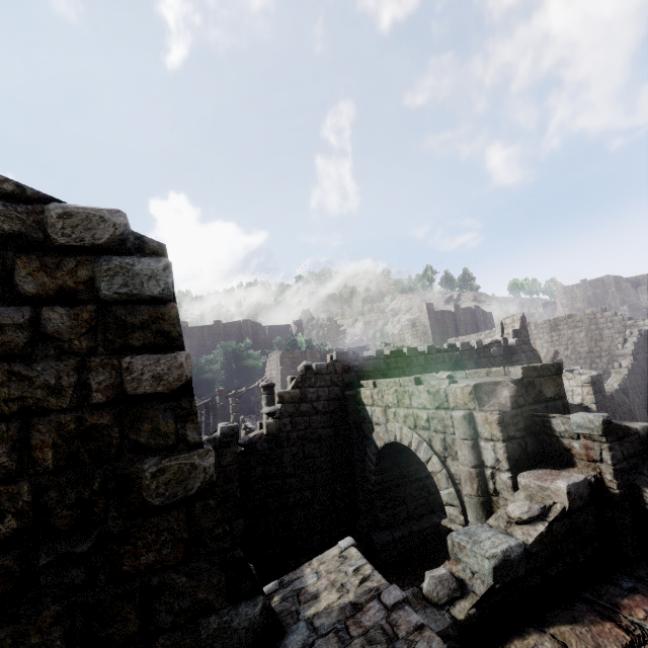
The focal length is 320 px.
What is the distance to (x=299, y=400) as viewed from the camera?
32.5ft

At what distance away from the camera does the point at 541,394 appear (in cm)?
624

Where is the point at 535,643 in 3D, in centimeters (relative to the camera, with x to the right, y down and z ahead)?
(237, 359, 364)

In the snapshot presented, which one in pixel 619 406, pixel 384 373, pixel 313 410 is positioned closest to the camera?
pixel 313 410

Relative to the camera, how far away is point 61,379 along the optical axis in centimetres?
276

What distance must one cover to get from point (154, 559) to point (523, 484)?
5388 millimetres

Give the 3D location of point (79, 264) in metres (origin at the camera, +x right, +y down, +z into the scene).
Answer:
(-2.24, -0.54, 2.97)

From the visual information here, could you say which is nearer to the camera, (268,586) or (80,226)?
(80,226)

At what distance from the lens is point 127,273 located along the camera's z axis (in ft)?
10.1

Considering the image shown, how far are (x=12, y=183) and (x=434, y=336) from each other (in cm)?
4073

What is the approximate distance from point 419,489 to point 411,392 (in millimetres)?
4088

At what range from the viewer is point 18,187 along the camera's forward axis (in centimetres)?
290

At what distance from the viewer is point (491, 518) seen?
501 centimetres

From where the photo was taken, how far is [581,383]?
17.4m

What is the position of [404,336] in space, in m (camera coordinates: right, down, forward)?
(11.01, 1.73, 44.31)

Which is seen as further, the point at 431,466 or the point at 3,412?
the point at 431,466

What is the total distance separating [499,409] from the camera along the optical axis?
584 cm

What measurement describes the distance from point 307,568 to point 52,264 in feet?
15.0

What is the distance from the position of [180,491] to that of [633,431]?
22.3 feet

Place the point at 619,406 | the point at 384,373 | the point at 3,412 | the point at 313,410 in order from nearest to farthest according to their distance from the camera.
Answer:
1. the point at 3,412
2. the point at 313,410
3. the point at 384,373
4. the point at 619,406

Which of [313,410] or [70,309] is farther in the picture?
[313,410]

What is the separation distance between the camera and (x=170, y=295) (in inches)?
127

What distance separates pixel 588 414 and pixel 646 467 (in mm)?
1209
